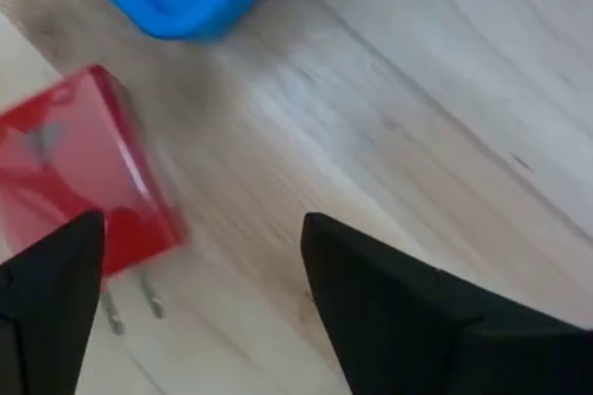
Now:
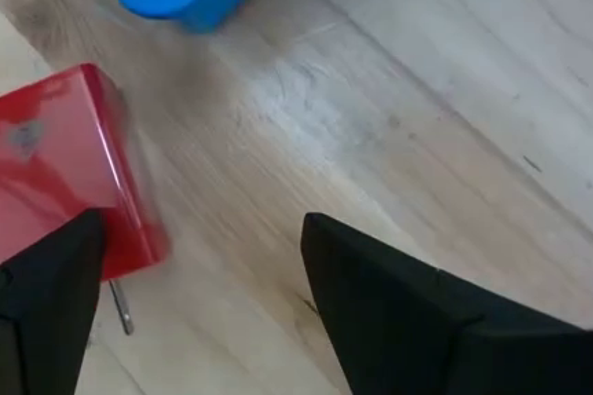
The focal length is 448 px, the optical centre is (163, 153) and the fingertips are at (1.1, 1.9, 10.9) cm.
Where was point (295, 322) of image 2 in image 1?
[299, 318]
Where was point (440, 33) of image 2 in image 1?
[433, 39]
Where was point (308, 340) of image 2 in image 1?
[312, 335]
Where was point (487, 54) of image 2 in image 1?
[478, 59]
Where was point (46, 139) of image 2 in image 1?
[63, 147]
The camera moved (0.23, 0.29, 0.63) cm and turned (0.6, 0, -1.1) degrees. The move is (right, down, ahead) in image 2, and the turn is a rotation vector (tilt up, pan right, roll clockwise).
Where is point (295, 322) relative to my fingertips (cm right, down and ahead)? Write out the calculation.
Same point in image 1: (299, 318)
Lens distortion: small
Without the rotation = (299, 318) rotated by (-0.6, 0, 1.1) degrees = (296, 326)
Shift in y = 326 - 322 = 4 px, too small to triangulate
Estimated depth ≈ 12.2 cm
Right of the camera = (x - centre x) × depth / focal length = (295 - 163) × 12.2 / 448 = 3.6 cm
Down from the camera = (y - centre y) × depth / focal length = (322 - 153) × 12.2 / 448 = 4.6 cm
From the fingertips = (right, down, depth) - fingertips = (3.6, 4.6, 12.2) - (1.1, 1.9, 10.9) = (2.5, 2.7, 1.3) cm
Would closing now pinch that exact spot? no
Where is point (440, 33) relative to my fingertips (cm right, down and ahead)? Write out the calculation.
Same point in image 1: (433, 39)
Lens distortion: small
Without the rotation = (433, 39) rotated by (-0.6, 0, 1.1) degrees = (434, 49)
Shift in y = 49 - 33 = 16 px
Pixels from centre = 49 - 153 = -104 px
Depth = (focal length × move down - pixels from centre × move ahead) / shift = (448 × 0.29 - (-104) × 0.63) / 16 = (129.92 - (-65.52)) / 16 = 195.44 / 16 = 12.2 cm
Right of the camera = (x - centre x) × depth / focal length = (440 - 163) × 12.2 / 448 = 7.5 cm
Down from the camera = (y - centre y) × depth / focal length = (33 - 153) × 12.2 / 448 = -3.3 cm
From the fingertips = (right, down, depth) - fingertips = (7.5, -3.3, 12.2) - (1.1, 1.9, 10.9) = (6.4, -5.2, 1.3) cm
Would closing now pinch that exact spot? no
